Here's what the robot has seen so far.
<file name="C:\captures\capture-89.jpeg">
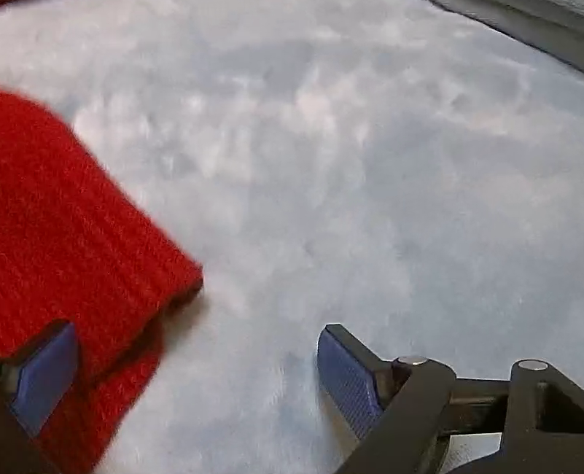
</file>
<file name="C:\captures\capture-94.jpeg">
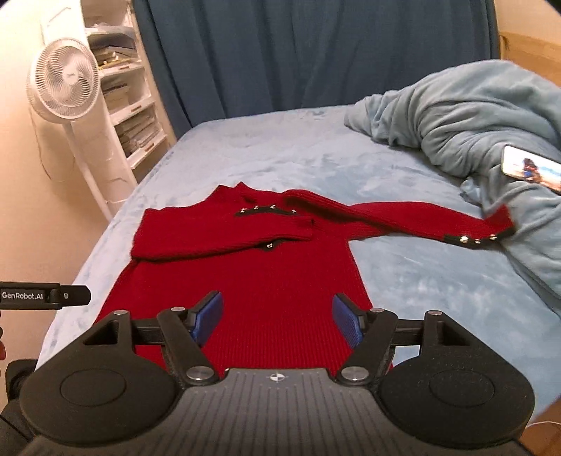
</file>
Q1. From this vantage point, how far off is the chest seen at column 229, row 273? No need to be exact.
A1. The camera is 47 cm from the chest seen at column 229, row 273.

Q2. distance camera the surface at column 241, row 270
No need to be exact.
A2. Around 47 cm.

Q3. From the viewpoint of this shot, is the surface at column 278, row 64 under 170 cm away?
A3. yes

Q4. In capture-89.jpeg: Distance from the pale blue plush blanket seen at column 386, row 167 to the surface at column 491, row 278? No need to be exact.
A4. Around 6 cm, point to point.

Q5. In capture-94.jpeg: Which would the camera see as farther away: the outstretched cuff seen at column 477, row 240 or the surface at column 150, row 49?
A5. The more distant is the surface at column 150, row 49.

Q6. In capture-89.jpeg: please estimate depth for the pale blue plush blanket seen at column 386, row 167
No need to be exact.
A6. I'd estimate 23 cm.

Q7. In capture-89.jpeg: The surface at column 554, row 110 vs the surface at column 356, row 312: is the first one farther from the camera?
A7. yes

